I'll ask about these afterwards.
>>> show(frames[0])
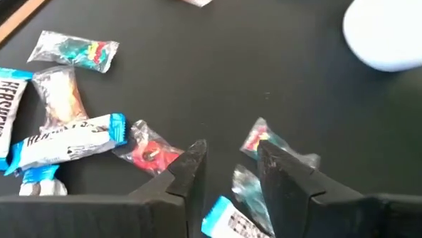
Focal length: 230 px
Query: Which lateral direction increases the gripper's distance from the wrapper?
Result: Right
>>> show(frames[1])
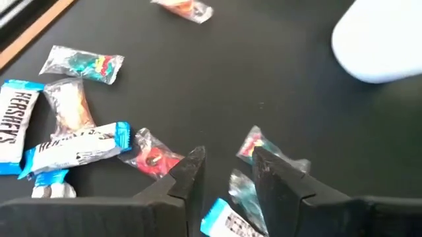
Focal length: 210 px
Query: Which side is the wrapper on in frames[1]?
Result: Left
